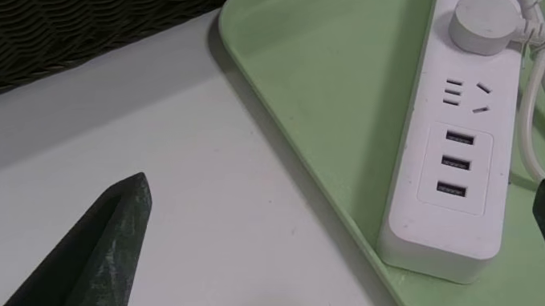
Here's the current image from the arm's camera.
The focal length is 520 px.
Is the distance from the camera to point (297, 6) smaller than the distance from the camera to point (519, 290)?
[A] Yes
[B] No
B

Measure how far point (112, 159) and point (274, 90) are from each other.
[A] 59 mm
[B] 93 mm
[C] 37 mm
B

Tell me how far into the scene point (274, 90) sits, measured from the camera.
[A] 419 mm
[B] 202 mm
[C] 291 mm
C

Are the camera and point (50, 57) separated by more than 200 mm?
[A] No
[B] Yes
B

Say whether point (485, 178) sits closer to the lens than point (266, 134) does.
[A] No
[B] Yes
B

Camera distance of point (112, 159)?
[A] 196 mm
[B] 275 mm
B

how far point (266, 134) from point (50, 57)
[A] 67 mm
[B] 238 mm
[C] 126 mm
[D] 36 mm
C

What's the straight distance from point (485, 178) over to point (519, 290)?
[A] 55 mm
[B] 13 mm
[C] 27 mm
[D] 113 mm
A

